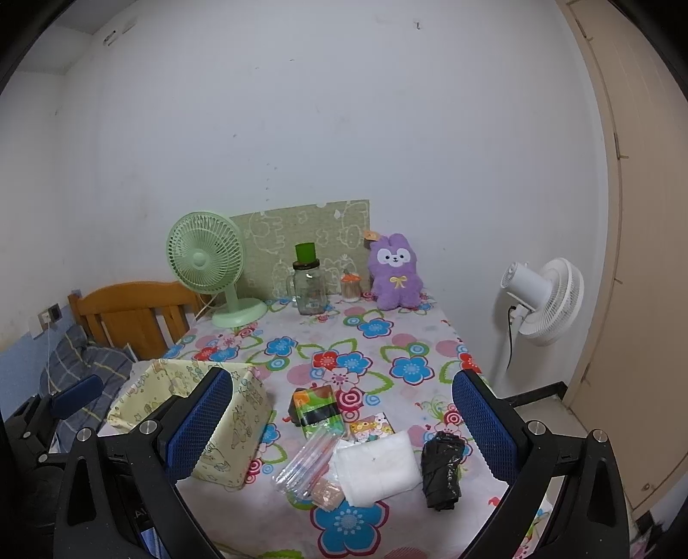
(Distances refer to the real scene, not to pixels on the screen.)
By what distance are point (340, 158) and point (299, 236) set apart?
0.873 feet

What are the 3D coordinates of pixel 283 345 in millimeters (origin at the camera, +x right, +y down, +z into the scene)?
(-132, 114, 578)

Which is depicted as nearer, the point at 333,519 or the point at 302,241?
the point at 333,519

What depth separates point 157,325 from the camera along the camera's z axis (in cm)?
88.6

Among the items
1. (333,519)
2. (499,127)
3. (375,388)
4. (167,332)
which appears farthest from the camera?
(167,332)

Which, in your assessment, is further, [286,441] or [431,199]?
[431,199]

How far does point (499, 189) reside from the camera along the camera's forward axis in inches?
27.56

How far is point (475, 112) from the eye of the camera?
60.8 cm

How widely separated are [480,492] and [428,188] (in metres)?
0.751

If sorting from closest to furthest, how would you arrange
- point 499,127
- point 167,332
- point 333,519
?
point 333,519 < point 499,127 < point 167,332

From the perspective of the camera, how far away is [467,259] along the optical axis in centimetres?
79.2

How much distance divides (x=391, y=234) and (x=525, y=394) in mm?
1066

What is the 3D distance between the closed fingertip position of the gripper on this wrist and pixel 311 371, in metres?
0.373

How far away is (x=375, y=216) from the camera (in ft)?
2.480

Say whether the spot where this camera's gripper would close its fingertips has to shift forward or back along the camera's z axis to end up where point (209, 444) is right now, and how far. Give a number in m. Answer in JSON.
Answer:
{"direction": "forward", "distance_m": 0.085}

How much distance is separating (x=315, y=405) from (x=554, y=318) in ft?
2.182

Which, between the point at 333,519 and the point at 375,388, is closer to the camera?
the point at 333,519

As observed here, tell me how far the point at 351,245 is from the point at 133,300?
0.891 meters

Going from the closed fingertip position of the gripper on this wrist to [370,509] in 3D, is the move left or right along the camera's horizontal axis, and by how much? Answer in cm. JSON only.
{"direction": "right", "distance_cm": 3.1}

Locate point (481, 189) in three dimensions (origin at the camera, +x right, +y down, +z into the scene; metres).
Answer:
(0.441, -0.331, 0.706)

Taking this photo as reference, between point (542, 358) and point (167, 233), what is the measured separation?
1637mm

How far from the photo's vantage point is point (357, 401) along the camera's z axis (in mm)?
397

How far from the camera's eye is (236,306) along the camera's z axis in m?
0.734

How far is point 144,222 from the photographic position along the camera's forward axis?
748 mm

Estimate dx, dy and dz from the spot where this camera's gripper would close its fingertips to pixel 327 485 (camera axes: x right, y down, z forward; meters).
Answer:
(-0.017, 0.179, 0.114)

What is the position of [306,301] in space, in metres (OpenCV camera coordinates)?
(-0.092, 0.017, 0.693)

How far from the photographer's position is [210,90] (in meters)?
0.585
